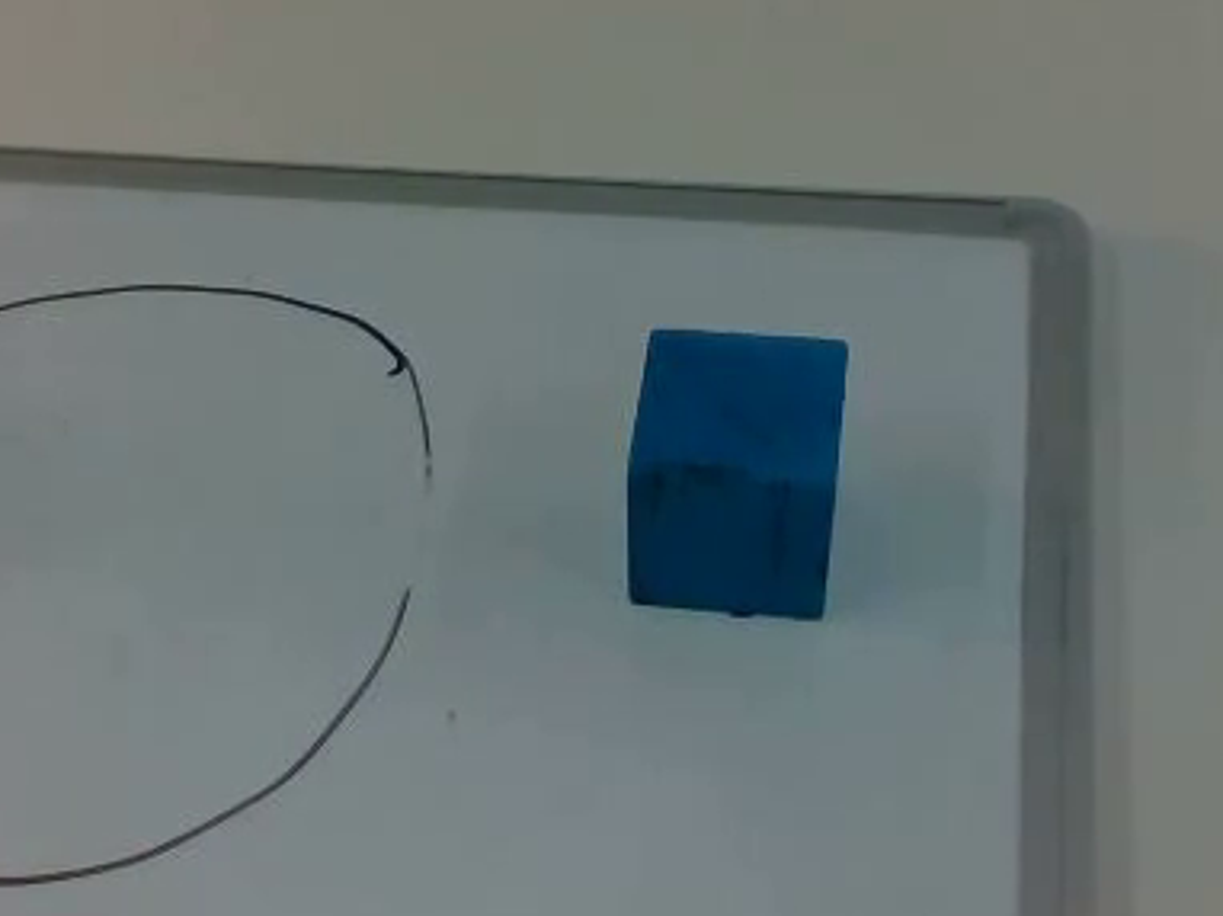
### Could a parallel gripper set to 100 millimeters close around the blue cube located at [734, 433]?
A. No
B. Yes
B

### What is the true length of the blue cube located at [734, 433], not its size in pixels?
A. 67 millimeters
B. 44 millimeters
A

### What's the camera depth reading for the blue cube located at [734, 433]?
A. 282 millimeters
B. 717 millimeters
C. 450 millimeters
C

